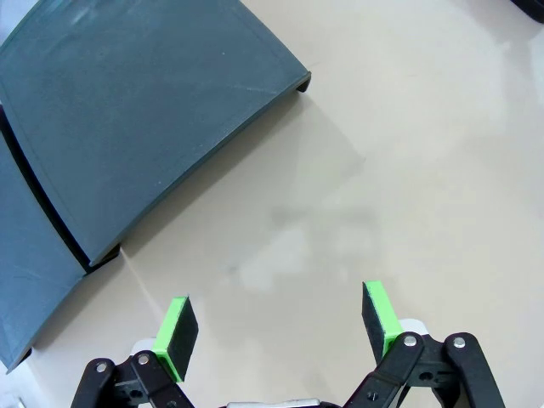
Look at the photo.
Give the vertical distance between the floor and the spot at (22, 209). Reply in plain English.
It's 8.1 centimetres up.
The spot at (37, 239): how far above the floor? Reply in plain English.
Its height is 7.4 centimetres.
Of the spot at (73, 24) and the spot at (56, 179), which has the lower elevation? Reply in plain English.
It's the spot at (56, 179).
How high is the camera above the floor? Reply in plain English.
It's 24.5 centimetres up.
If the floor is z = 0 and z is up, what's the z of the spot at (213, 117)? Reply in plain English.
Its height is 6.5 centimetres.
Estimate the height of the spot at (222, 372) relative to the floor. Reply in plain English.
Its height is 0.0 centimetres.
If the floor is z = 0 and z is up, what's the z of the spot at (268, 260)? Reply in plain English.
It's 0.0 centimetres up.
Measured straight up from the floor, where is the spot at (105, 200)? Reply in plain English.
It's 6.7 centimetres up.
